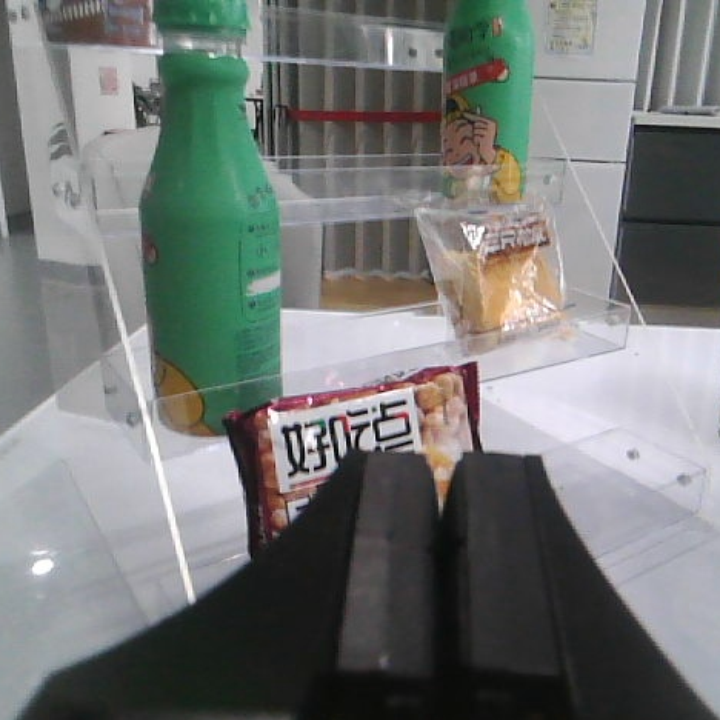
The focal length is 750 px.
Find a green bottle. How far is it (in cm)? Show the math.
Pixel: (208, 208)
Endpoints: (140, 219), (277, 213)
Size in the image = √((277 − 140)² + (219 − 213)²) = 137 px
True size ≈ 6.3 cm
Depth = focal length × true size / size in the image = 750 × 6.3 / 137 = 34.5 cm
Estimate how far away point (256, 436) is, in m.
0.347
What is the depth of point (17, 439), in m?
0.585
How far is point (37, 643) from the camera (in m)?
0.379
